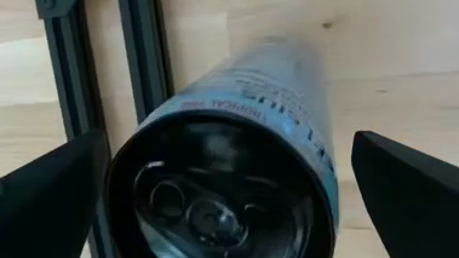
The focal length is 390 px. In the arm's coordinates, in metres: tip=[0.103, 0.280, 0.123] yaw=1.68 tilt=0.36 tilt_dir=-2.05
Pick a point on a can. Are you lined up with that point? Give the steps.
Can: at (221, 190)
Where the gripper would land: (227, 146)
Gap right in the image: about 0.004 m
Gap up in the image: about -0.002 m
Image right, in the arm's axes = (cos(yaw), sin(yaw)) = (cos(1.68), sin(1.68)) = (-0.109, 0.994)
Image up, in the arm's axes = (-sin(yaw), cos(yaw)) = (-0.994, -0.109)
Move = gap right * image right + gap up * image up = 0.004 * (-0.109, 0.994) + (-0.002) * (-0.994, -0.109) = (0.002, 0.004) m
New position = tip + move = (0.103, 0.280) + (0.002, 0.004) = (0.105, 0.284) m
Distance to move = sqrt(0.002^2 + 0.004^2) = 0.004 m
Lined up (within 0.02 m)? 0.004 < 0.02, so yes
